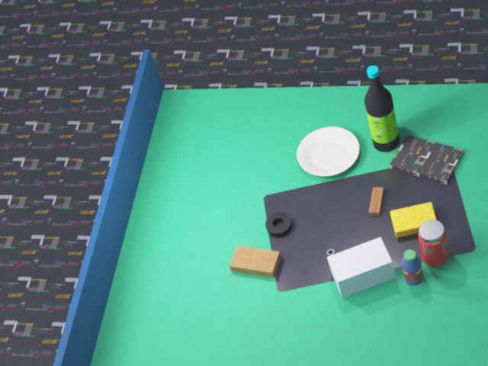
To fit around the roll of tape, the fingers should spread 7cm.
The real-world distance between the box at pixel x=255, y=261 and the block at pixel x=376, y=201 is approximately 37cm.
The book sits 339cm from the camera.
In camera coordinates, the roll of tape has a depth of 337cm.
